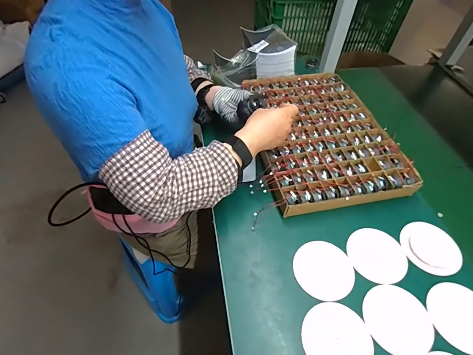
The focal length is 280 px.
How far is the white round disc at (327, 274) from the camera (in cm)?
47.4
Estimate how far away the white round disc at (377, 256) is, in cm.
49.1
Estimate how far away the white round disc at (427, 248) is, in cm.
49.5
